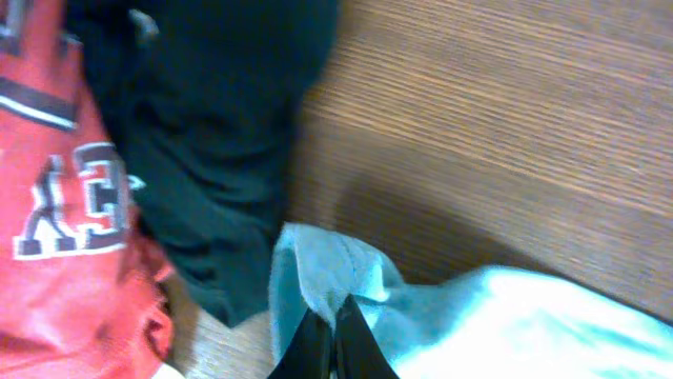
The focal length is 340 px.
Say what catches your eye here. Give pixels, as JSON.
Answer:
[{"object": "pale fabric", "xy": [315, 263]}]

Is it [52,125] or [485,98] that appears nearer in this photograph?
[52,125]

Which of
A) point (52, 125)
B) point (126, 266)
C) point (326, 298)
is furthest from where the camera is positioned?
point (126, 266)

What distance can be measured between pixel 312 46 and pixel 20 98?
0.369ft

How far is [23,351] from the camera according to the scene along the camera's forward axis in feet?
0.440

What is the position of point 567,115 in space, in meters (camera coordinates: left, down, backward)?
(-0.101, -0.033, -0.149)

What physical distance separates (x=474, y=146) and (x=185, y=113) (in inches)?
5.07

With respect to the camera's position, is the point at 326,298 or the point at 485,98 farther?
the point at 485,98

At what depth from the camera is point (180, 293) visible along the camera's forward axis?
0.184 m

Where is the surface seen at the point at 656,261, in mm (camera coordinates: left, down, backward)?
(-136, 30, -144)

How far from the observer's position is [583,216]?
148 mm

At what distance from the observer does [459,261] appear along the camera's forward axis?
15.8cm

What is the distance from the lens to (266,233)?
0.517 feet

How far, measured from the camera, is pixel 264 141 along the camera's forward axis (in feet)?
0.494

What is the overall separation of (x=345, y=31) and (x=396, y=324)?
0.141 m

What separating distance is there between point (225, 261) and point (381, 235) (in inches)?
2.89

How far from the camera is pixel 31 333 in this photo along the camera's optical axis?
134mm

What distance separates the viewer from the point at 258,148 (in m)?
0.150
